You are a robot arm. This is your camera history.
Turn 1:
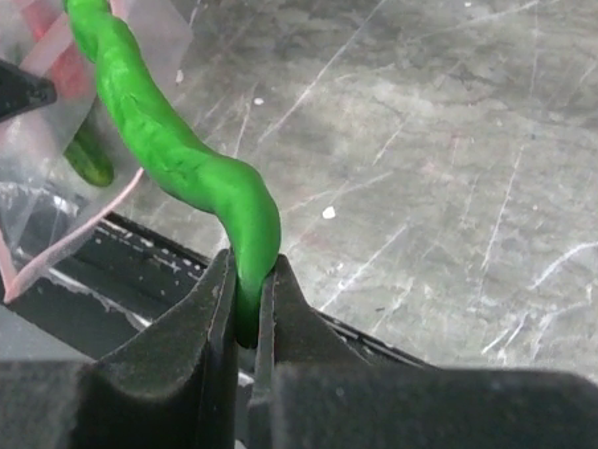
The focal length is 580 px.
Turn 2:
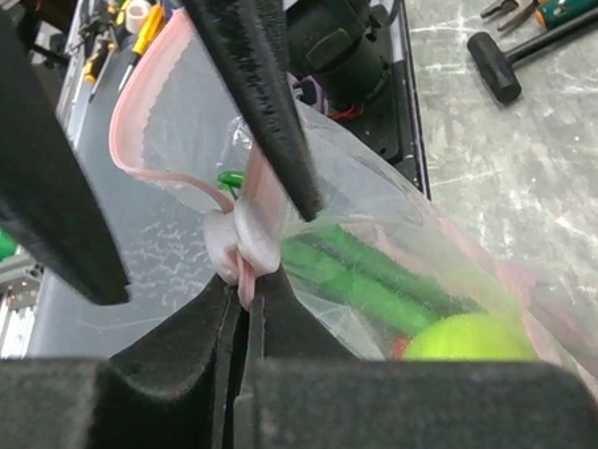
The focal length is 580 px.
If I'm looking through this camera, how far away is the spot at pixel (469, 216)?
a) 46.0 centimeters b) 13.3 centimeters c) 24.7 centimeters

a) 46.0 centimeters

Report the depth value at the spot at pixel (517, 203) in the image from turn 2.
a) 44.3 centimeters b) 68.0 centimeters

a) 44.3 centimeters

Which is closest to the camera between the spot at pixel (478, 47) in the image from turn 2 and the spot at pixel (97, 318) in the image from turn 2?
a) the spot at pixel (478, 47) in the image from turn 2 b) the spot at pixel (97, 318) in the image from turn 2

a) the spot at pixel (478, 47) in the image from turn 2

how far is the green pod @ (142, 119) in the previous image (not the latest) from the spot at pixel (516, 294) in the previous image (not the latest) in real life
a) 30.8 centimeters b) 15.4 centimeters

a) 30.8 centimeters

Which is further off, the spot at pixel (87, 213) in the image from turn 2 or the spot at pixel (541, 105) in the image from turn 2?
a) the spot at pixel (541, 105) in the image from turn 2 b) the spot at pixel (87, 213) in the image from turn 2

a) the spot at pixel (541, 105) in the image from turn 2

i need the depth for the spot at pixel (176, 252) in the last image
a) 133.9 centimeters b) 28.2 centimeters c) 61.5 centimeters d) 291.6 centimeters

c) 61.5 centimeters

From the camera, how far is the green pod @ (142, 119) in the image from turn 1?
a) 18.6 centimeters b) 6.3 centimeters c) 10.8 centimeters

a) 18.6 centimeters

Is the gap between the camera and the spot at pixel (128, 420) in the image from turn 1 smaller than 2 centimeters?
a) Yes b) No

b) No

